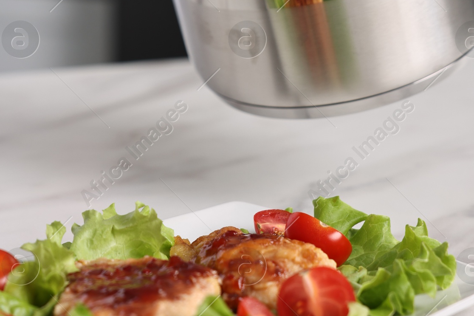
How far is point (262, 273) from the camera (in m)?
1.15
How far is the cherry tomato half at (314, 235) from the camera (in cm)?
117.2
